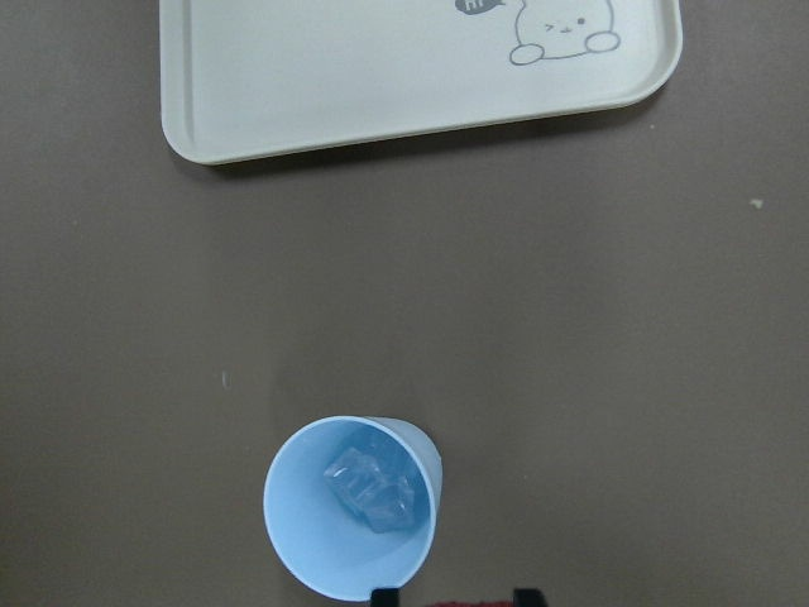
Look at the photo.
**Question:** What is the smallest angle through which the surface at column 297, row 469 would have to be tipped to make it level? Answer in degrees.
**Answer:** 81°

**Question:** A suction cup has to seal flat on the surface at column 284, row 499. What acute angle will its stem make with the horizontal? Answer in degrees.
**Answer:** 10°

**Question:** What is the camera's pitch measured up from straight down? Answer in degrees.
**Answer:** 14°

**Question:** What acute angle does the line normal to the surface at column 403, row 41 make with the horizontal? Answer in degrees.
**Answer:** 89°

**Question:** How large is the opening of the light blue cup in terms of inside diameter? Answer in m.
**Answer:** 0.072 metres

